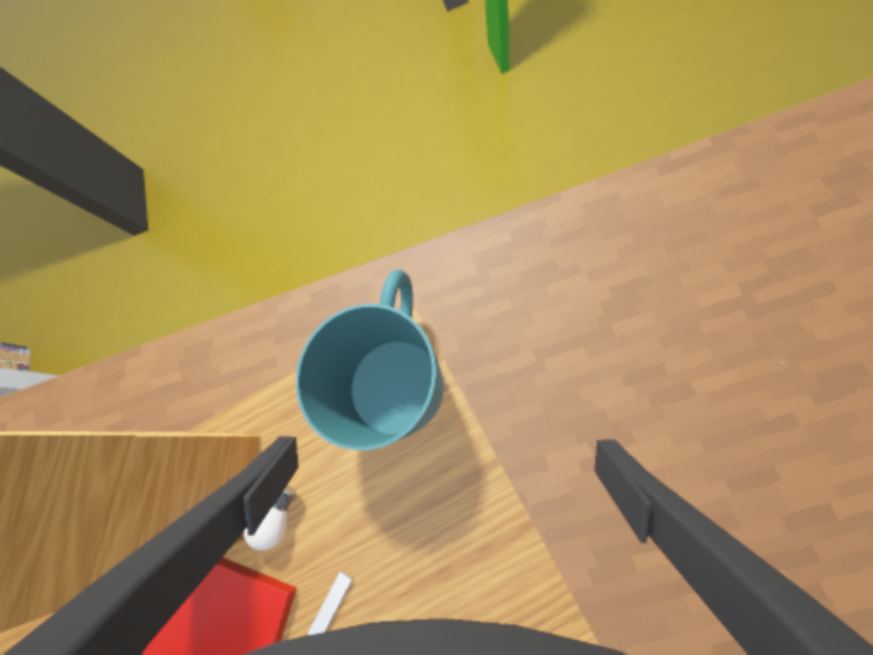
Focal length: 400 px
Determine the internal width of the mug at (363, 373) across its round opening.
about 8 cm
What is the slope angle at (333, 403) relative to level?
about 84 degrees
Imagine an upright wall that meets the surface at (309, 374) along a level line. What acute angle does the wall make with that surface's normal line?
about 85 degrees
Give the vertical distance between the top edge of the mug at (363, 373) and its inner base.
about 7 cm
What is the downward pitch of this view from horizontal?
about 72 degrees
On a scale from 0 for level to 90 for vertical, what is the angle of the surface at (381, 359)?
about 1 degree
